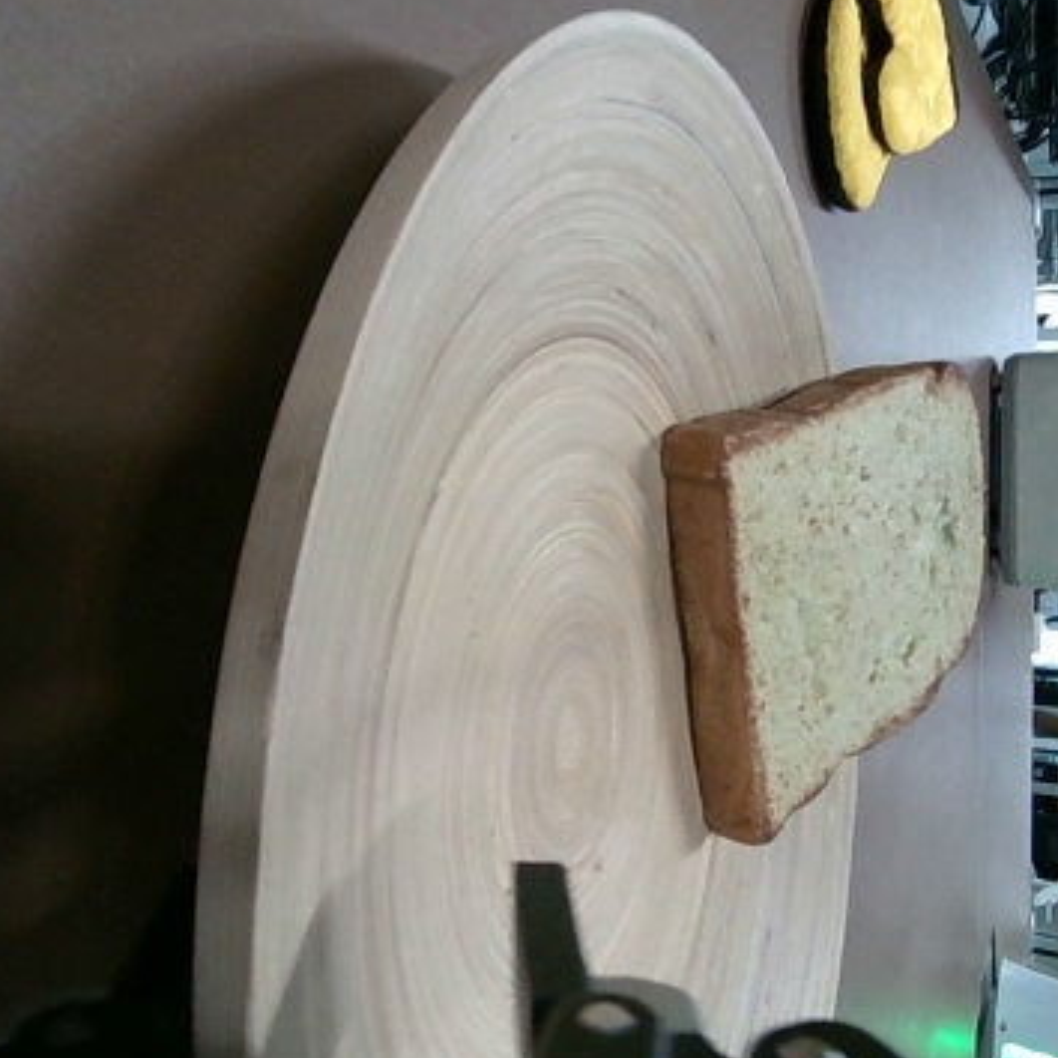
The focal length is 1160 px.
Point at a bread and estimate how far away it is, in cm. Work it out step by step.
Location: (829, 506)
Opposite edges: (815, 384), (856, 752)
Size in pixels = sqrt((856 - 815)^2 + (752 - 384)^2) = 370 px
Real size: about 10.9 cm
Depth = focal length * real size / size in pixels = 1160 * 10.9 / 370 = 34.2 cm
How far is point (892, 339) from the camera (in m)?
0.69
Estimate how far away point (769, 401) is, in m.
0.33
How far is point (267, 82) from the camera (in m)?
0.19
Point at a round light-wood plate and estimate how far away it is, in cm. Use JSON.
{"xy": [575, 267], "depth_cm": 23.7}
